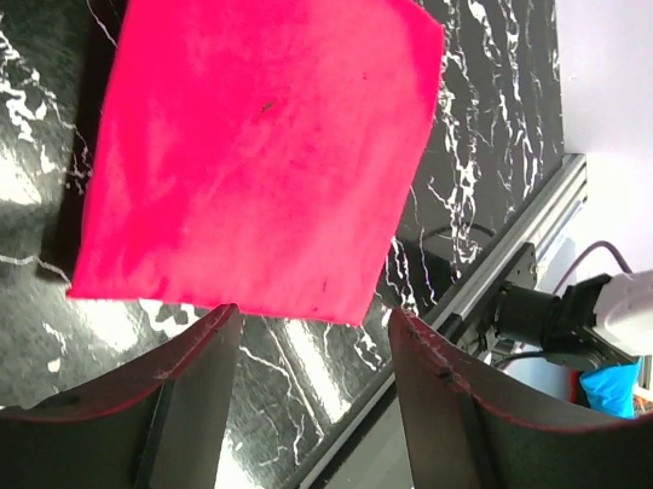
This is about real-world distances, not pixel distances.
Prompt: need distance point (x=125, y=209) to point (x=463, y=126)
Response: 34.7 cm.

Prompt: how far apart point (x=271, y=185) and point (x=380, y=312)
Response: 18.5 cm.

Prompt: depth check: point (x=374, y=455) vs point (x=125, y=209), which is farther
Response: Point (x=374, y=455).

